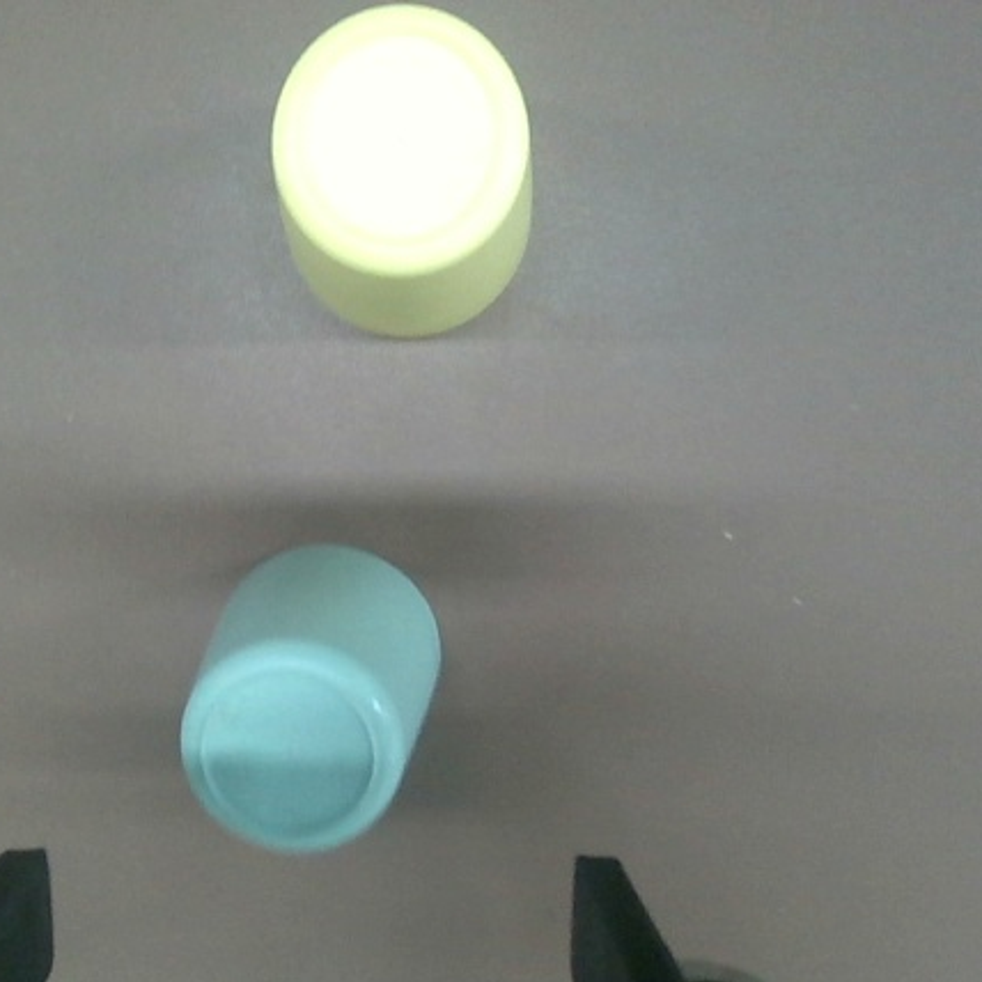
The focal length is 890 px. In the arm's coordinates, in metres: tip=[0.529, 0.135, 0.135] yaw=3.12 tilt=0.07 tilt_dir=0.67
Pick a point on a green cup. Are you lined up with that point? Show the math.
Green cup: pixel (310, 728)
Where the gripper would land: (346, 759)
Gap right in the image ≈ -0.008 m
Gap up in the image ≈ 0.008 m
Image right, in the arm's axes = (cos(yaw), sin(yaw)) = (cos(3.12), sin(3.12)) = (-1.000, 0.022)
Image up, in the arm's axes = (-sin(yaw), cos(yaw)) = (-0.022, -1.000)
Move = gap right * image right + gap up * image up = -0.008 * (-1.000, 0.022) + 0.008 * (-0.022, -1.000) = (0.008, -0.008) m
Goal = tip + move = (0.529, 0.135) + (0.008, -0.008) = (0.537, 0.127) m
Length of the move = sqrt(0.008^2 + (-0.008)^2) = 0.011 m
Lined up (within 0.02 m)? 0.011 < 0.02, so yes
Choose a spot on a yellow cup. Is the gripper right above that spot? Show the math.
Yellow cup: pixel (404, 164)
Where the gripper would land: (346, 759)
Gap right in the image ≈ 0.015 m
Gap up in the image ≈ 0.137 m
Image right, in the arm's axes = (cos(yaw), sin(yaw)) = (cos(3.12), sin(3.12)) = (-1.000, 0.022)
Image up, in the arm's axes = (-sin(yaw), cos(yaw)) = (-0.022, -1.000)
Move = gap right * image right + gap up * image up = 0.015 * (-1.000, 0.022) + 0.137 * (-0.022, -1.000) = (-0.018, -0.137) m
Goal = tip + move = (0.529, 0.135) + (-0.018, -0.137) = (0.511, -0.002) m
Length of the move = sqrt((-0.018)^2 + (-0.137)^2) = 0.138 m
Lined up (within 0.02 m)? 0.138 >= 0.02, so no
